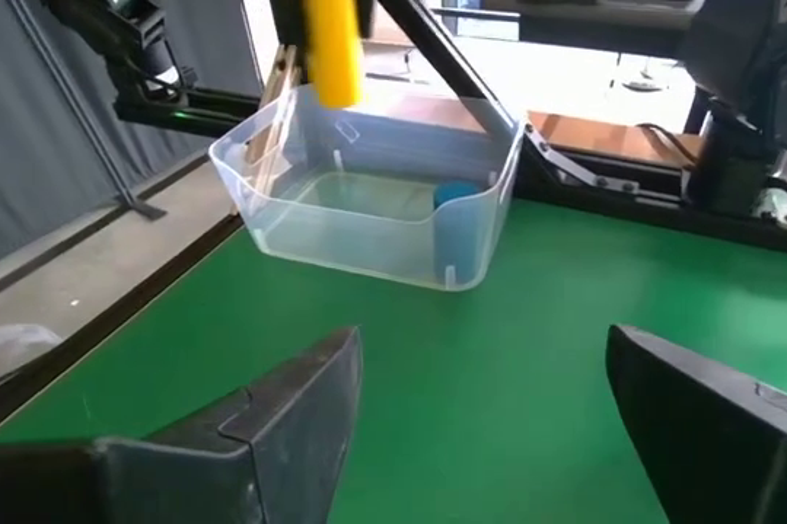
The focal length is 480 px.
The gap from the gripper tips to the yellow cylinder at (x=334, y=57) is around 21 cm.
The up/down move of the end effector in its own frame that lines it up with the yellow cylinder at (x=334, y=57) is 7 cm up.
